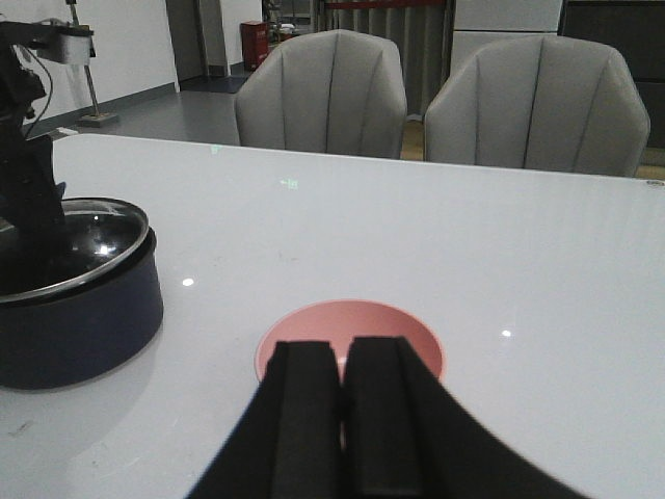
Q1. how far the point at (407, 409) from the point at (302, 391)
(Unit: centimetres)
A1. 1.9cm

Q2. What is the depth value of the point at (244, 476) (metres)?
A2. 0.073m

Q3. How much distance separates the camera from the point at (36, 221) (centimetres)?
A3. 42.8cm

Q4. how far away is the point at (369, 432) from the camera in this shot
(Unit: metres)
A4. 0.087m

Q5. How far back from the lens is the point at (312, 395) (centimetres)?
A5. 9.4cm

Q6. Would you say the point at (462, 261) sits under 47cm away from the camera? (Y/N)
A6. N

